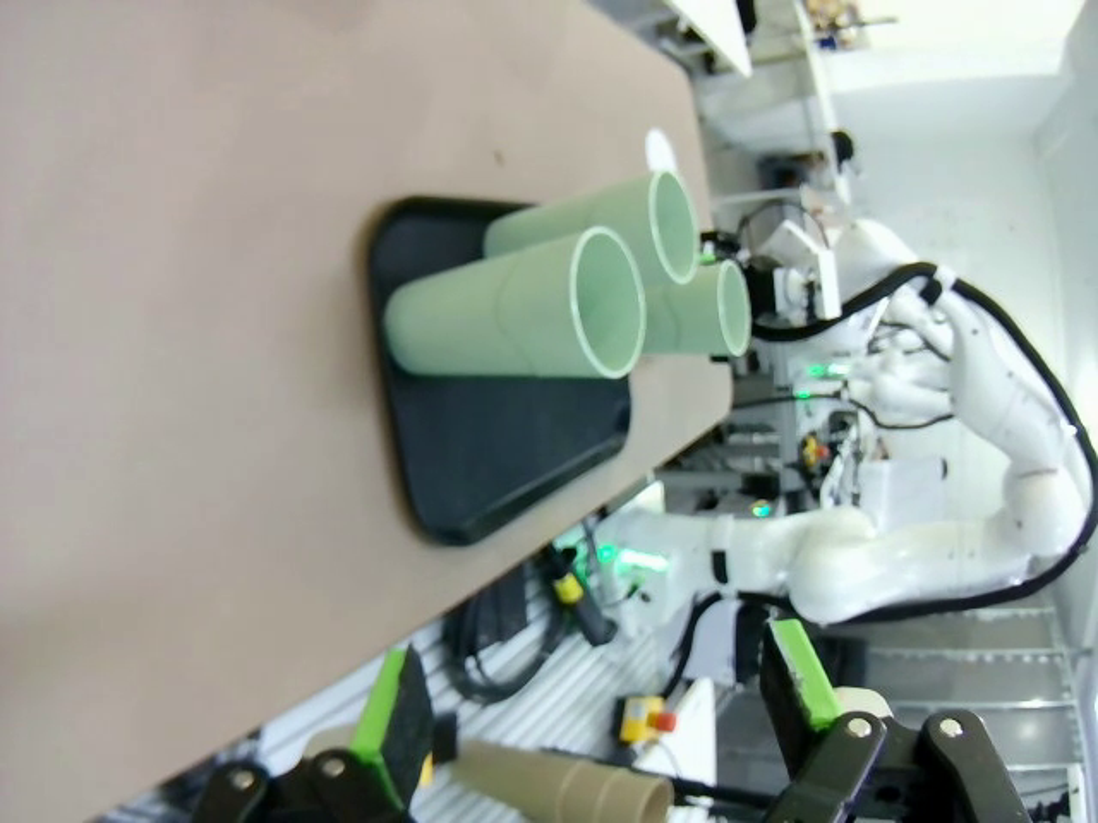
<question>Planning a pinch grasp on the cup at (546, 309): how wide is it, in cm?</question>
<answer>7cm.</answer>
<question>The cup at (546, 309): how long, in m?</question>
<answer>0.17m.</answer>
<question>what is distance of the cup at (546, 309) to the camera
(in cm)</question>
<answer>33cm.</answer>
